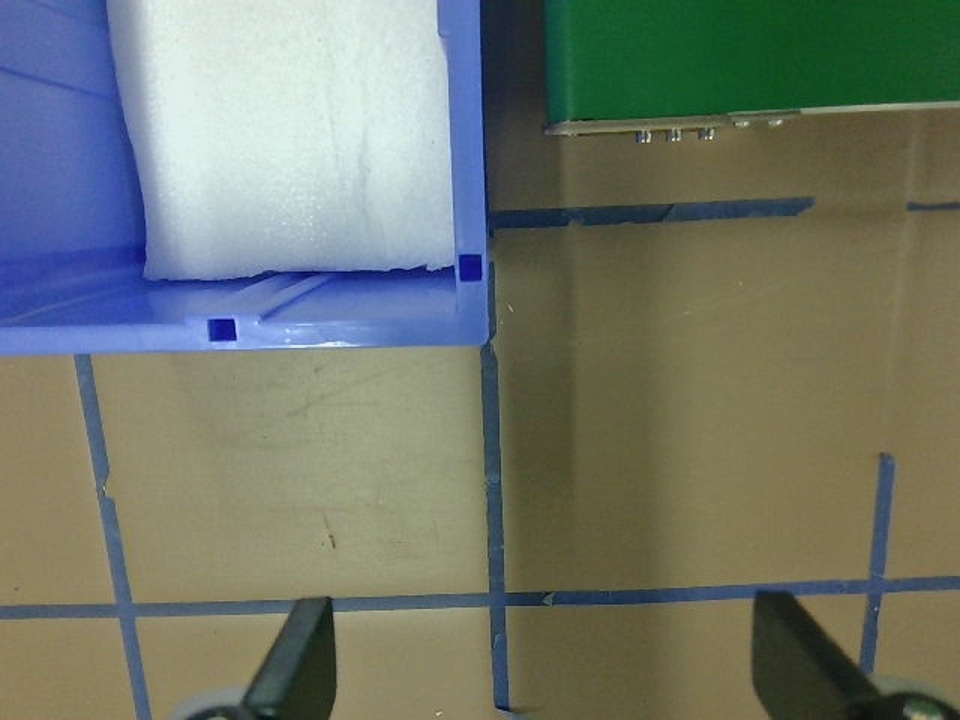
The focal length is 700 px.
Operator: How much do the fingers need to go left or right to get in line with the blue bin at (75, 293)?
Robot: Should be 199 millimetres to the left.
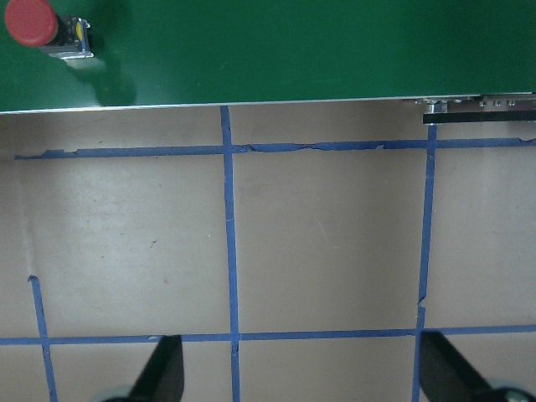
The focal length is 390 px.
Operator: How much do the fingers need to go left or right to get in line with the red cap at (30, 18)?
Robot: Should be 200 millimetres to the left.
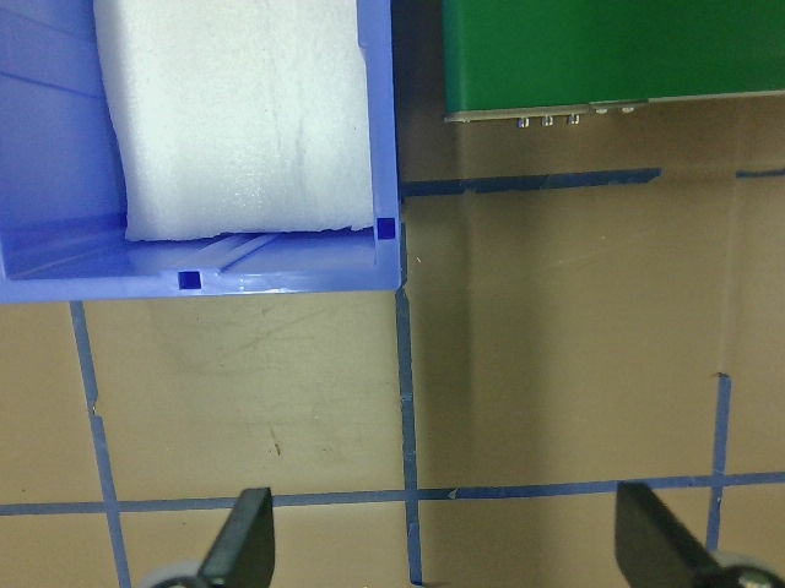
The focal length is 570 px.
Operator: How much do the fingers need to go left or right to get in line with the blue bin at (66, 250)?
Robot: Should be 199 millimetres to the left.
